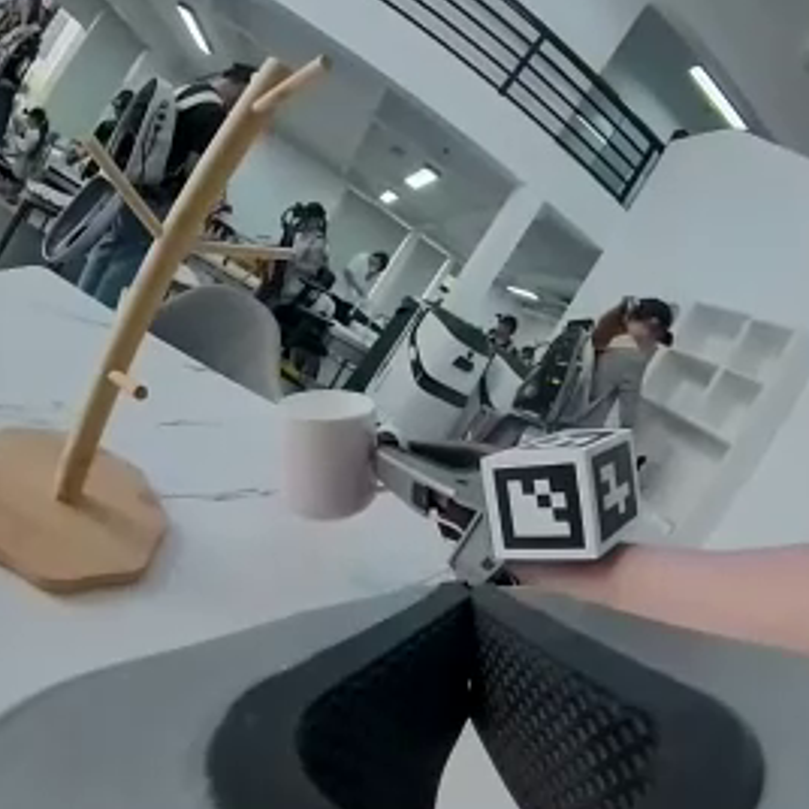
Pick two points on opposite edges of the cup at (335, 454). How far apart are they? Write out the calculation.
Real span: about 6.5 cm
Edges: (282, 454), (372, 454)
Span in pixels = 372 - 282 = 90 px
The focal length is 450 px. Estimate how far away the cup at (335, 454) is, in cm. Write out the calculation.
Depth = focal length * real span / span in pixels = 450 * 6.5 / 90 = 32.5 cm
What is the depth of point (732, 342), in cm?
220.2
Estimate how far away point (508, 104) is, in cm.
352.6
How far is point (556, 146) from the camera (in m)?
3.755
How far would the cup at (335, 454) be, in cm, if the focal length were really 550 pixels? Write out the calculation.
Depth = focal length * real span / span in pixels = 550 * 6.5 / 90 = 39.7 cm
